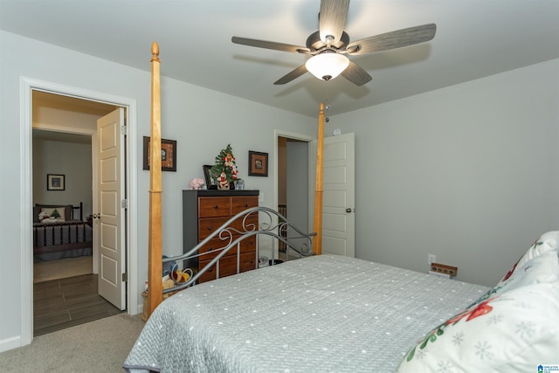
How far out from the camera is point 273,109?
4.09 metres

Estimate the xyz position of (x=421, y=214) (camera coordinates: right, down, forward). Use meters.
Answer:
(1.80, 0.35, 3.48)

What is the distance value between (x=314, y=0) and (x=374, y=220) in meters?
3.00

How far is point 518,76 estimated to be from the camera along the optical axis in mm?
2787

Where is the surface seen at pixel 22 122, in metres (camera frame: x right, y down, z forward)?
(-2.08, -0.52, 2.23)

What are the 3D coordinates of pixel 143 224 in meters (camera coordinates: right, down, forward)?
(-1.40, 0.39, 2.84)

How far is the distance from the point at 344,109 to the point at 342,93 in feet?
2.33

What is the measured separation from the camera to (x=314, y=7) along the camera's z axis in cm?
181

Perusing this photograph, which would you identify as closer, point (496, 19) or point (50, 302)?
point (496, 19)

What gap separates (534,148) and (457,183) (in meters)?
0.74

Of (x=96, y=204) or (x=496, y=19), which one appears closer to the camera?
(x=496, y=19)

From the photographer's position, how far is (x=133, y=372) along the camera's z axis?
4.45ft

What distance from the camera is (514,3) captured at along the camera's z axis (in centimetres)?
180

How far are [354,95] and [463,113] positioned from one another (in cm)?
126

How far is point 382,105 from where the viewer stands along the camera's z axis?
12.7 feet

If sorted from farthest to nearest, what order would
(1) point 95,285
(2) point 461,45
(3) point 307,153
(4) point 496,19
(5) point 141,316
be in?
1. (3) point 307,153
2. (1) point 95,285
3. (5) point 141,316
4. (2) point 461,45
5. (4) point 496,19

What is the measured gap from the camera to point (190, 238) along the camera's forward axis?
2.97 meters

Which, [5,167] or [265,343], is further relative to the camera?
[5,167]

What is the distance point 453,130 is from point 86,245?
6.43 m

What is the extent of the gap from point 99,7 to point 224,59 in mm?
1015

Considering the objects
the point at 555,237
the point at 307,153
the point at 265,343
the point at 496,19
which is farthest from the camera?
the point at 307,153

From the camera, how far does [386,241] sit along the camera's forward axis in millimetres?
3803

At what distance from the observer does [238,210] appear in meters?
3.14
